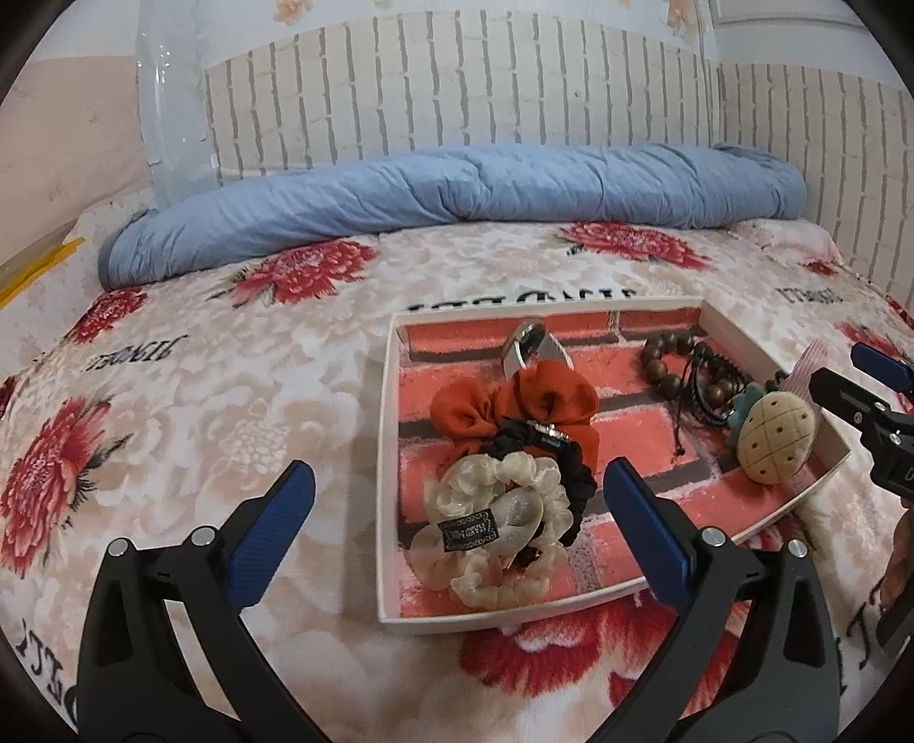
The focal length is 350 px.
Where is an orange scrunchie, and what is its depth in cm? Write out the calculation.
Position in the image: (547, 393)
Edges: (430, 416), (590, 418)
Size in pixels = sqrt((590 - 430)^2 + (418 - 416)^2) = 160 px
Real size: about 9.2 cm
Depth = focal length * real size / size in pixels = 350 * 9.2 / 160 = 20.1 cm
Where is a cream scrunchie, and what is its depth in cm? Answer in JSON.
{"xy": [477, 480], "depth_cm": 14.2}
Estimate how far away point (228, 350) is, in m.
0.329
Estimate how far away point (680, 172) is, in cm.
62.0
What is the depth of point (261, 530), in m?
0.073
